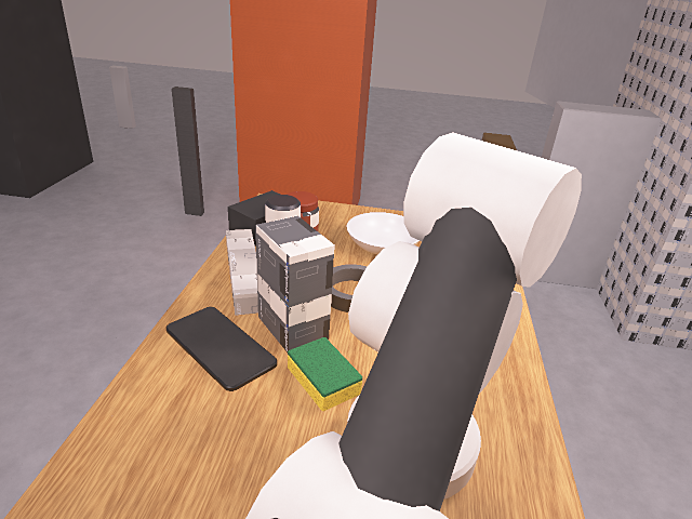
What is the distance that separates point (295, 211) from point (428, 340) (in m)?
0.43

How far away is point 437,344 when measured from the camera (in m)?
0.36

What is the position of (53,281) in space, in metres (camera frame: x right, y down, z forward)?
(-1.057, 0.080, 1.819)

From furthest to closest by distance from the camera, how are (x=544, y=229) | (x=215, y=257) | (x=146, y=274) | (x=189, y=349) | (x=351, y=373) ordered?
(x=146, y=274)
(x=215, y=257)
(x=189, y=349)
(x=351, y=373)
(x=544, y=229)

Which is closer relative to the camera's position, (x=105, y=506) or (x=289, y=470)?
(x=289, y=470)

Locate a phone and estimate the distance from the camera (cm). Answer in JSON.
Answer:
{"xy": [222, 348], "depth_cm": 65.6}

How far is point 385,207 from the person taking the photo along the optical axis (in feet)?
8.40

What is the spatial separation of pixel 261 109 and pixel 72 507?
6.064 feet

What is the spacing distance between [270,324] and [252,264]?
5.08 inches

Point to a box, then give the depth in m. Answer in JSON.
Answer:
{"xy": [242, 270], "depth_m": 0.766}

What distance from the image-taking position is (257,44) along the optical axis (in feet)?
6.48

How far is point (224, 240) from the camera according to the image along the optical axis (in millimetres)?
917

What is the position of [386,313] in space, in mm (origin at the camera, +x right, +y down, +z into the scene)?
(35, 46, 431)

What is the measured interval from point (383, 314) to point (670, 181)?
59.35 inches

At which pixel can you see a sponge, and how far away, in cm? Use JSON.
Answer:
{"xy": [324, 373], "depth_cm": 59.8}

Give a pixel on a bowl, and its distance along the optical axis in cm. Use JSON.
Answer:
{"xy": [378, 230], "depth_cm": 97.0}

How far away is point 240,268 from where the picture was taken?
30.35 inches

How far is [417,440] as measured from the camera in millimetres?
333

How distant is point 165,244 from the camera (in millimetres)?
2095

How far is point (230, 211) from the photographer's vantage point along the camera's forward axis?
3.002 feet

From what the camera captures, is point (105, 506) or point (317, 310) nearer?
point (105, 506)
